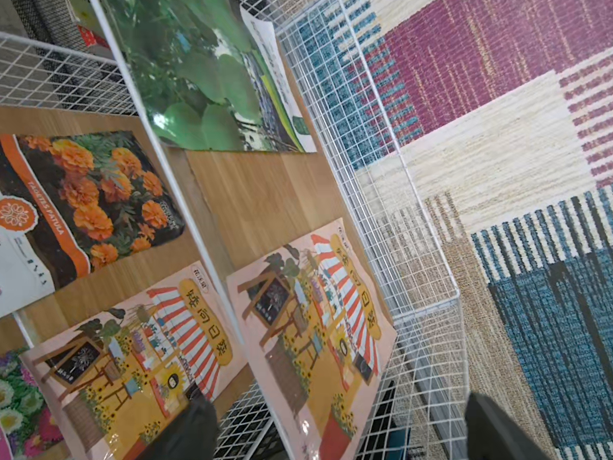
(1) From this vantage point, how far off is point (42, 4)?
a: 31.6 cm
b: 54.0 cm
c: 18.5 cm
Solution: b
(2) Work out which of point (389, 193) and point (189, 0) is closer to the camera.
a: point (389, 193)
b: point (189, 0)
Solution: b
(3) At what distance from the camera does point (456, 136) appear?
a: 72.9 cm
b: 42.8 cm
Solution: b
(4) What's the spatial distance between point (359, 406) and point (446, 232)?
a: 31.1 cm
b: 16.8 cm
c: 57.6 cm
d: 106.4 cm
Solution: a
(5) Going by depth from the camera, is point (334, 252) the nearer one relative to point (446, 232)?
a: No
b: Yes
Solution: b
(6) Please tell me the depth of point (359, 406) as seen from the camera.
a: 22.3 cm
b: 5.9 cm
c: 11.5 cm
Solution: a
